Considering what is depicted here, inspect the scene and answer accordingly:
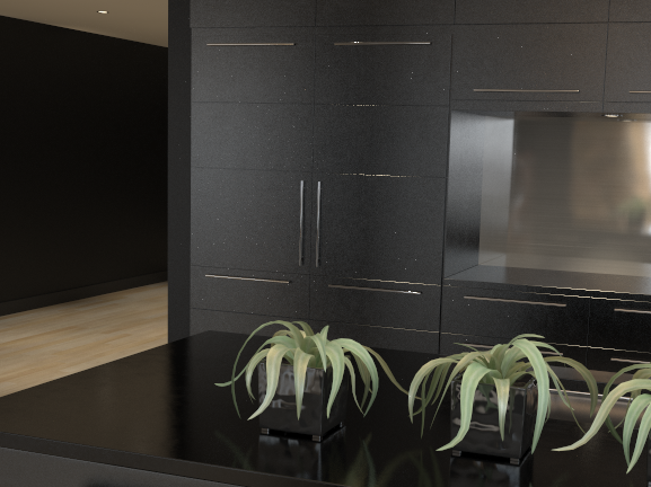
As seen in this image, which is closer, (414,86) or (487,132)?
(414,86)

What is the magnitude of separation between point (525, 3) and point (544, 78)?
35 centimetres

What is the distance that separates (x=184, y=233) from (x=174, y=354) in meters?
2.68

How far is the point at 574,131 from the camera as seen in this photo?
524 centimetres

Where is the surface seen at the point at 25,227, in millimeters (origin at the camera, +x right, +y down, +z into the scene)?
(-2857, -150, 9647)

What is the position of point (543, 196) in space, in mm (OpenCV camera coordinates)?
(1172, -251, 5332)

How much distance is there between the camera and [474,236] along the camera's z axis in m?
5.38

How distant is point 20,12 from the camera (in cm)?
902

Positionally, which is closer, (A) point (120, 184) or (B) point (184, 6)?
(B) point (184, 6)

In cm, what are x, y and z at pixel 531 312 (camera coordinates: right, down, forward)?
(99, 33, 471)

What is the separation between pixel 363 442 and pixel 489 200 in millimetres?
3607

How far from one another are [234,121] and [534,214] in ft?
5.50

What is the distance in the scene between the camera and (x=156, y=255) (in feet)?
38.6

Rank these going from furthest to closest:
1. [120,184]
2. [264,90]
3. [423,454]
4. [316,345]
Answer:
[120,184], [264,90], [316,345], [423,454]

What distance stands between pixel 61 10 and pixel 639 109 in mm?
5822

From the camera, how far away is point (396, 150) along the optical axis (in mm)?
4911

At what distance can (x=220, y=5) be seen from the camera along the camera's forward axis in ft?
17.1

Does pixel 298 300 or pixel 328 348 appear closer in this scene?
pixel 328 348

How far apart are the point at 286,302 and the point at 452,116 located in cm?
129

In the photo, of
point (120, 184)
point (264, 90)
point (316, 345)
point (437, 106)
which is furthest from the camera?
point (120, 184)

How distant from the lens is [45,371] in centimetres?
718

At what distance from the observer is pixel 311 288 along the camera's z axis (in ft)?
16.9

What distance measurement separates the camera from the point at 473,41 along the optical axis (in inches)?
186
